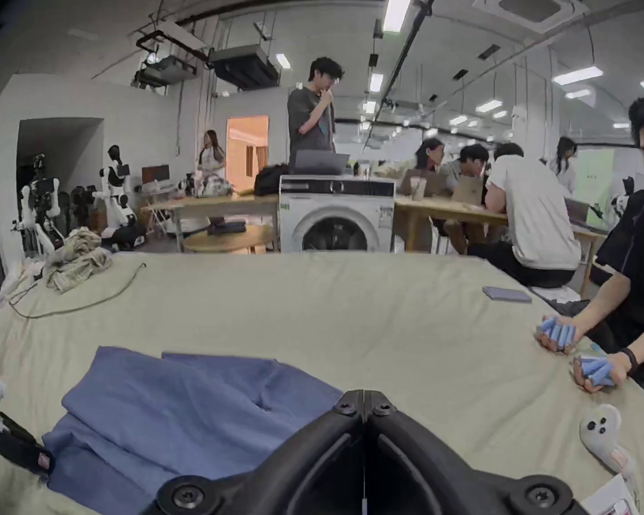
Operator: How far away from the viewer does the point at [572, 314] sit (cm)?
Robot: 47.3 cm
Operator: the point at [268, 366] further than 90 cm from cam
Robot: no
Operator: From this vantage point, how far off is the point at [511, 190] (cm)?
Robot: 97.7 cm
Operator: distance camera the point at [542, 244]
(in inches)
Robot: 33.7 in
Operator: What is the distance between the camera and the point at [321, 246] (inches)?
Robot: 54.6 in
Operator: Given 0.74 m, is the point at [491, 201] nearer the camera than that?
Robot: no
